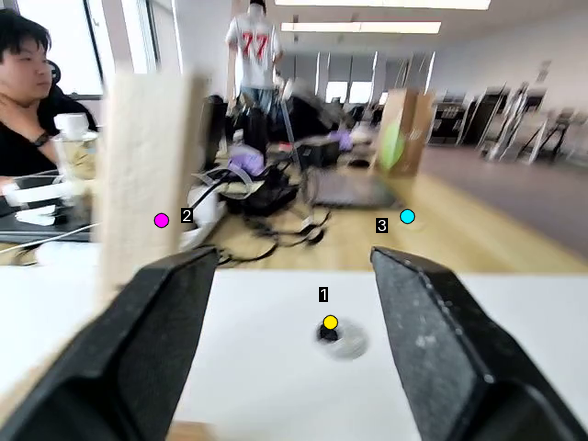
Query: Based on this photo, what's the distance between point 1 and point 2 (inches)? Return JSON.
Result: {"answer_in": 9.3}
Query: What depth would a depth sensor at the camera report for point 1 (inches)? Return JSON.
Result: {"answer_in": 12.5}
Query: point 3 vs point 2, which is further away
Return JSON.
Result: {"answer": "point 3"}
